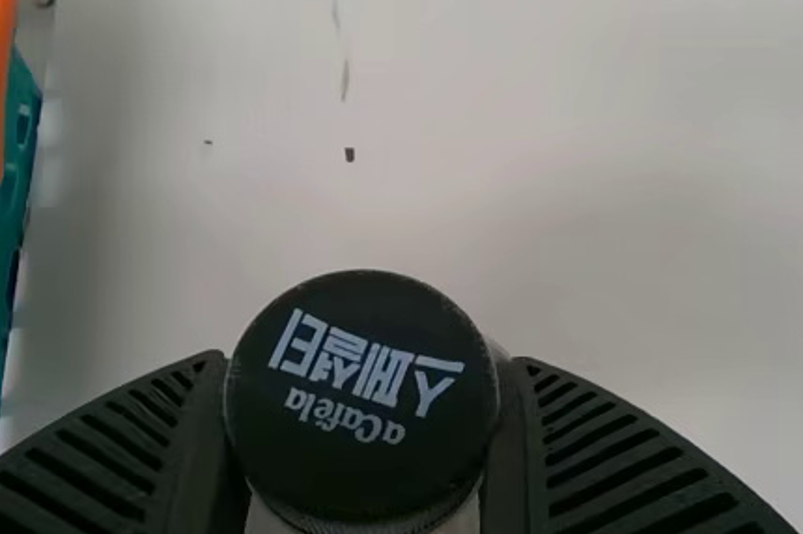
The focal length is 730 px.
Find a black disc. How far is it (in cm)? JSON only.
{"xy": [365, 381], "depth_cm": 10.5}
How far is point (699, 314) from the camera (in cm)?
28.9
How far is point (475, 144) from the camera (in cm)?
30.7
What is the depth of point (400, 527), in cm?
10.1
